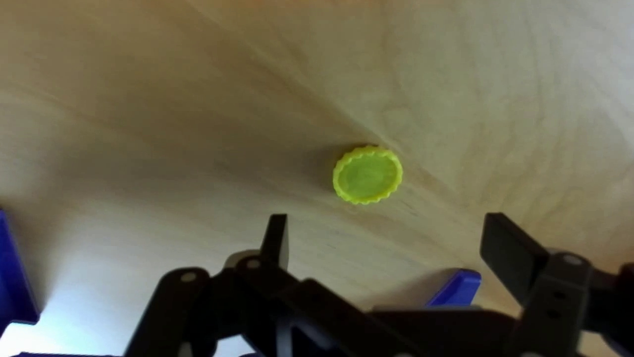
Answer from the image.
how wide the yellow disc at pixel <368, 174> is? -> 32 mm
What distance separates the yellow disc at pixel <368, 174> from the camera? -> 166 mm
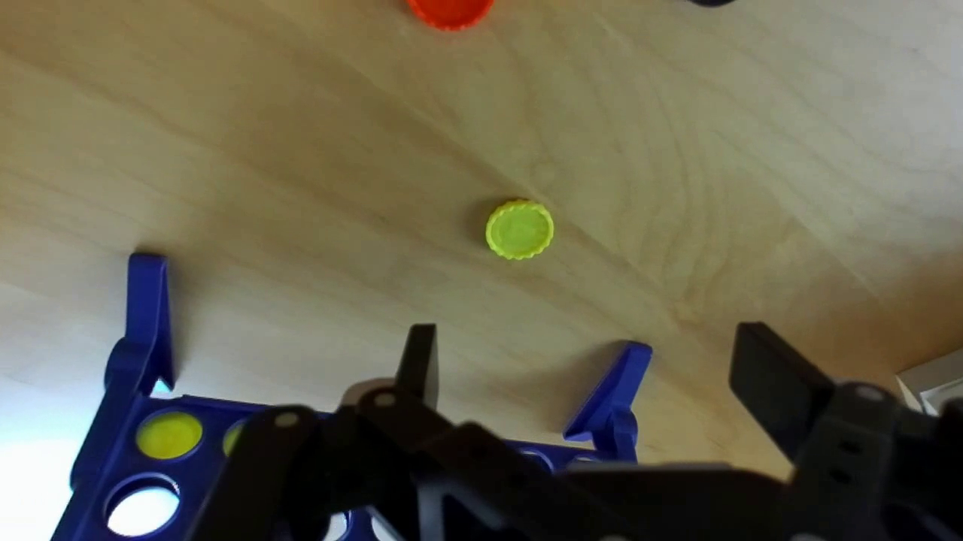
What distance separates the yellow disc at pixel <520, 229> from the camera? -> 259 mm
